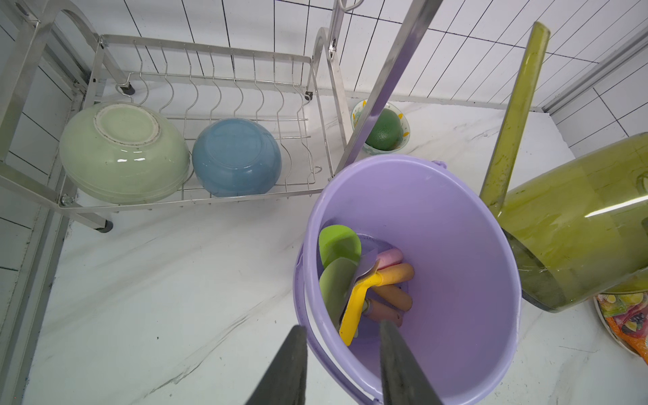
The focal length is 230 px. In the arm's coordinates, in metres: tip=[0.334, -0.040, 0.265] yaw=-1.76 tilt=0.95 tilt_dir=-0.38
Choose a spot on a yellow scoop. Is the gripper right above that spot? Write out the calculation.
Yellow scoop: pixel (399, 273)
Where the gripper would land: (314, 328)
Offset right in the picture ~ 0.122 m
Offset up in the picture ~ 0.053 m
Picture right, in the arm's axes = (cos(yaw), sin(yaw)) = (cos(-1.76), sin(-1.76)) = (-0.188, -0.982)
Picture up, in the arm's axes = (-sin(yaw), cos(yaw)) = (0.982, -0.188)
Move = offset right * picture right + offset up * picture up = 0.122 * (-0.188, -0.982) + 0.053 * (0.982, -0.188) = (0.029, -0.130) m
New position = tip + move = (0.334, -0.040) + (0.029, -0.130) = (0.363, -0.170) m
Length of the move = sqrt(0.029**2 + (-0.130)**2) = 0.133 m
Lined up (within 0.02 m)? 0.133 >= 0.02, so no
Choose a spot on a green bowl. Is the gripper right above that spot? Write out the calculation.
Green bowl: pixel (122, 148)
Where the gripper would land: (314, 328)
Offset right in the picture ~ -0.183 m
Offset up in the picture ~ 0.146 m
Picture right, in the arm's axes = (cos(yaw), sin(yaw)) = (cos(-1.76), sin(-1.76)) = (-0.188, -0.982)
Picture up, in the arm's axes = (-sin(yaw), cos(yaw)) = (0.982, -0.188)
Move = offset right * picture right + offset up * picture up = -0.183 * (-0.188, -0.982) + 0.146 * (0.982, -0.188) = (0.178, 0.152) m
New position = tip + move = (0.334, -0.040) + (0.178, 0.152) = (0.512, 0.112) m
Length of the move = sqrt(0.178**2 + 0.152**2) = 0.234 m
Lined up (within 0.02 m)? 0.234 >= 0.02, so no
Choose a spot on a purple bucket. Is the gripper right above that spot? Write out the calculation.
Purple bucket: pixel (397, 197)
Where the gripper would land: (314, 328)
Offset right in the picture ~ 0.103 m
Offset up in the picture ~ 0.125 m
Picture right, in the arm's axes = (cos(yaw), sin(yaw)) = (cos(-1.76), sin(-1.76)) = (-0.188, -0.982)
Picture up, in the arm's axes = (-sin(yaw), cos(yaw)) = (0.982, -0.188)
Move = offset right * picture right + offset up * picture up = 0.103 * (-0.188, -0.982) + 0.125 * (0.982, -0.188) = (0.103, -0.125) m
New position = tip + move = (0.334, -0.040) + (0.103, -0.125) = (0.437, -0.165) m
Length of the move = sqrt(0.103**2 + (-0.125)**2) = 0.162 m
Lined up (within 0.02 m)? 0.162 >= 0.02, so no
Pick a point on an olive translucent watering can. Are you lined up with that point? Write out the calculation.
Olive translucent watering can: pixel (592, 186)
Where the gripper would land: (314, 328)
Offset right in the picture ~ 0.223 m
Offset up in the picture ~ 0.099 m
Picture right, in the arm's axes = (cos(yaw), sin(yaw)) = (cos(-1.76), sin(-1.76)) = (-0.188, -0.982)
Picture up, in the arm's axes = (-sin(yaw), cos(yaw)) = (0.982, -0.188)
Move = offset right * picture right + offset up * picture up = 0.223 * (-0.188, -0.982) + 0.099 * (0.982, -0.188) = (0.055, -0.238) m
New position = tip + move = (0.334, -0.040) + (0.055, -0.238) = (0.389, -0.278) m
Length of the move = sqrt(0.055**2 + (-0.238)**2) = 0.244 m
Lined up (within 0.02 m)? 0.244 >= 0.02, so no
